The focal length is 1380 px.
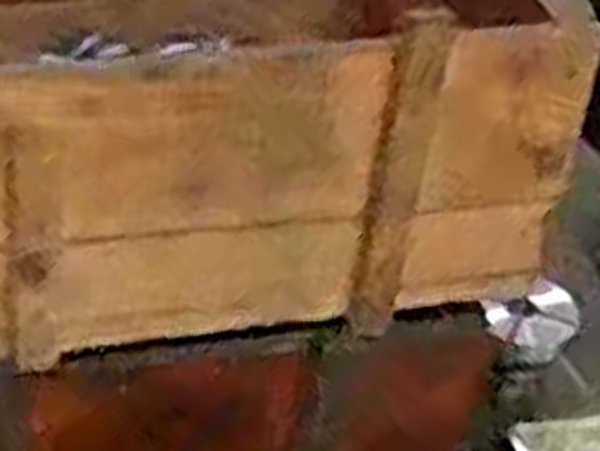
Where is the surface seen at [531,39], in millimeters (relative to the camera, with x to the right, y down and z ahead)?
(102, -83, 624)

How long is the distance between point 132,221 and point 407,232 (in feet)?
0.458

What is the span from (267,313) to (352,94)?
0.409 feet

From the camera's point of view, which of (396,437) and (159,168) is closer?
(159,168)

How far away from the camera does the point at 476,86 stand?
62.9cm

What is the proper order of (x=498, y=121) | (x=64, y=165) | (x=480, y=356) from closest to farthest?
(x=64, y=165), (x=498, y=121), (x=480, y=356)

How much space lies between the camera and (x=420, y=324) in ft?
2.377

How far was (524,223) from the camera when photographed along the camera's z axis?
27.38 inches

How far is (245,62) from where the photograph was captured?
1.920 feet

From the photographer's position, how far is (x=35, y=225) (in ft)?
1.951

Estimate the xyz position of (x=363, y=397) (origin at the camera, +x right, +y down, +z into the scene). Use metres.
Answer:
(0.034, 0.092, 0.749)

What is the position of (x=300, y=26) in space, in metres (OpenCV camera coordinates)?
(0.000, -0.120, 0.836)

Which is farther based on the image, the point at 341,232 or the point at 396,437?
the point at 396,437

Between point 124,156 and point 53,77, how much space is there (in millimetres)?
51

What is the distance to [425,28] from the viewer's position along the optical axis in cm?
60.5

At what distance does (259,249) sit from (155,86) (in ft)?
0.357

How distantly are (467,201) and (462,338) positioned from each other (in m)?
0.101

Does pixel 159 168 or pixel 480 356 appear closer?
pixel 159 168

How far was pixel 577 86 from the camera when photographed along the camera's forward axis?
2.150ft

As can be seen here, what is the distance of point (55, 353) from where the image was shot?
0.638 m

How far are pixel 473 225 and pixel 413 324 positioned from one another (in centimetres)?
7.0

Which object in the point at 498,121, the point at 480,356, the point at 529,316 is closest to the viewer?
the point at 498,121

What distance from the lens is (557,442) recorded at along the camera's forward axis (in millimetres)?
871
